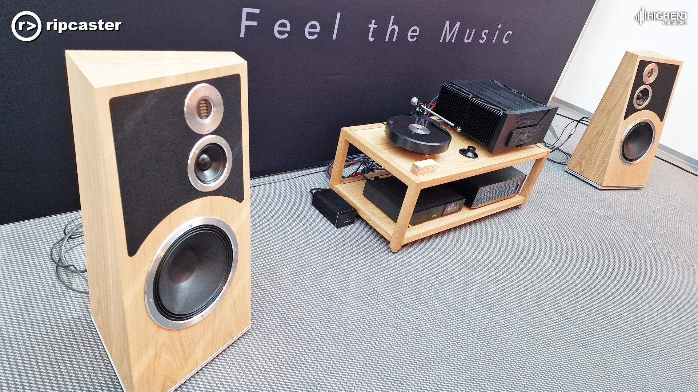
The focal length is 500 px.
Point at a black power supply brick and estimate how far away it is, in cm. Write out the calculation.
Position in the image: (333, 207)
Opposite edges: (311, 190), (352, 222)
Span in pixels = √((352 - 311)² + (222 - 190)²) = 52 px
Physical span ≈ 22.0 cm
Distance from the camera = focal length × physical span / span in pixels = 500 × 22.0 / 52 = 211.5 cm
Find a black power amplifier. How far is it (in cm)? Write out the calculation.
Position in the image: (494, 114)
Opposite edges: (438, 97), (547, 129)
Span in pixels = √((547 - 438)² + (129 - 97)²) = 114 px
Physical span ≈ 49.1 cm
Distance from the camera = focal length × physical span / span in pixels = 500 × 49.1 / 114 = 215.4 cm
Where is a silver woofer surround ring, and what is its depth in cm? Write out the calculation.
Position in the image: (160, 258)
Opposite edges: (159, 325), (218, 219)
Span in pixels = √((218 - 159)² + (325 - 219)²) = 121 px
Physical span ≈ 29.1 cm
Distance from the camera = focal length × physical span / span in pixels = 500 × 29.1 / 121 = 120.2 cm
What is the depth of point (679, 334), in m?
1.911
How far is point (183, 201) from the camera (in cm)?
115.2
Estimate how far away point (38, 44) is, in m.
1.490
